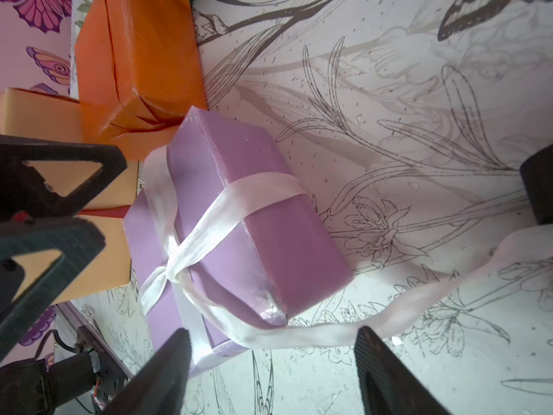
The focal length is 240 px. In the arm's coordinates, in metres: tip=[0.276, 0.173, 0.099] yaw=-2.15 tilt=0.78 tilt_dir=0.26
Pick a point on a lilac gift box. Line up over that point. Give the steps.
Lilac gift box: at (275, 267)
Going straight down, the gripper lands at: (322, 307)
Error right in the image: about -0.014 m
Error up in the image: about 0.023 m
Image right, in the arm's axes = (cos(yaw), sin(yaw)) = (cos(-2.15), sin(-2.15)) = (-0.547, -0.837)
Image up, in the arm's axes = (-sin(yaw), cos(yaw)) = (0.837, -0.547)
Move = error right * image right + error up * image up = -0.014 * (-0.547, -0.837) + 0.023 * (0.837, -0.547) = (0.027, -0.001) m
Target = tip + move = (0.276, 0.173) + (0.027, -0.001) = (0.303, 0.172) m
Distance to move = sqrt(0.027^2 + (-0.001)^2) = 0.027 m
Already lined up (within 0.02 m)? 0.027 >= 0.02, so no
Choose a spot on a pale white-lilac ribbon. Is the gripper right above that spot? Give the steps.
Pale white-lilac ribbon: at (538, 242)
Going straight down, the gripper lands at: (322, 307)
Error right in the image: about 0.092 m
Error up in the image: about 0.037 m
Image right, in the arm's axes = (cos(yaw), sin(yaw)) = (cos(-2.15), sin(-2.15)) = (-0.547, -0.837)
Image up, in the arm's axes = (-sin(yaw), cos(yaw)) = (0.837, -0.547)
Move = error right * image right + error up * image up = 0.092 * (-0.547, -0.837) + 0.037 * (0.837, -0.547) = (-0.019, -0.097) m
Target = tip + move = (0.276, 0.173) + (-0.019, -0.097) = (0.257, 0.076) m
Distance to move = sqrt((-0.019)^2 + (-0.097)^2) = 0.099 m
Lined up (within 0.02 m)? 0.099 >= 0.02, so no
